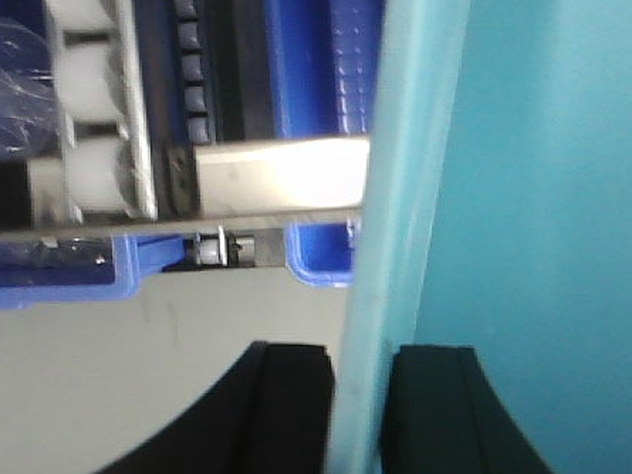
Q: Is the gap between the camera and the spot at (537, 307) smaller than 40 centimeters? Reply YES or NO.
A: YES
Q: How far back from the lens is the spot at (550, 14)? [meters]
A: approx. 0.174 meters
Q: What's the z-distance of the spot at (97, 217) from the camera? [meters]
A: approx. 0.290 meters
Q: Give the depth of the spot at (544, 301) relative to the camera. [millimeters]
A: approx. 175 millimeters
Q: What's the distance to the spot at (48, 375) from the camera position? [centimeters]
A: approx. 104.3 centimeters
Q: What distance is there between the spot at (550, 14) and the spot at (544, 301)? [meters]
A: approx. 0.072 meters
